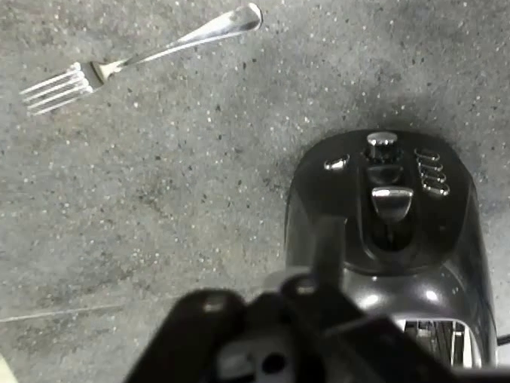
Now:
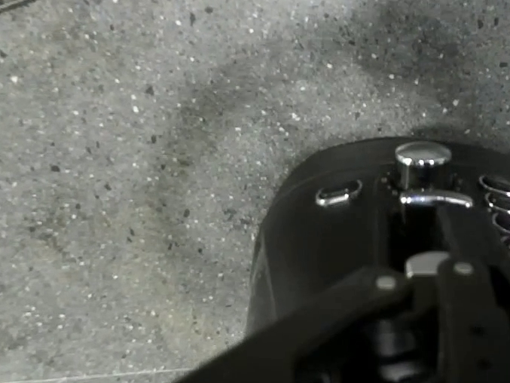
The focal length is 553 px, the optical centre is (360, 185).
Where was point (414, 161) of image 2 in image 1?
[377, 142]
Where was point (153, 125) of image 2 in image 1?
[219, 129]
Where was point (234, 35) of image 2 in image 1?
[269, 74]
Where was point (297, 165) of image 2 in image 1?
[308, 149]
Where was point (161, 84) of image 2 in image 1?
[225, 104]
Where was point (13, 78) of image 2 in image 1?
[135, 104]
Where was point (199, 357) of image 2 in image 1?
[246, 279]
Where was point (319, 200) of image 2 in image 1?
[326, 166]
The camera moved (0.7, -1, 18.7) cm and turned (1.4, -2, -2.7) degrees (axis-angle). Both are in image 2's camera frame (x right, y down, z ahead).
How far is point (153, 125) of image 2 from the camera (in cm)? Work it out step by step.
Same point in image 1: (219, 129)
Lens distortion: small
With the camera's turn undone = (219, 129) rotated by (-1.4, 2, 2.7) degrees = (242, 137)
Parallax in x = 242 - 153 = 89 px
Pixels from centre = 242 - 360 = -118 px
Depth = (focal length * move right - pixels from centre * move ahead) / parallax = (553 * 0.7 - (-118) * 18.7) / 89 = (387.1 - (-2206.6)) / 89 = 2593.7 / 89 = 29.1 cm
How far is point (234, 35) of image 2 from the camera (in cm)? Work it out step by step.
Same point in image 1: (269, 74)
Lens distortion: small
With the camera's turn undone = (269, 74) rotated by (-1.4, 2, 2.7) degrees = (294, 85)
Parallax in x = 294 - 234 = 60 px
Pixels from centre = 294 - 360 = -66 px
Depth = (focal length * move right - pixels from centre * move ahead) / parallax = (553 * 0.7 - (-66) * 18.7) / 60 = (387.1 - (-1234.2)) / 60 = 1621.3 / 60 = 27.0 cm
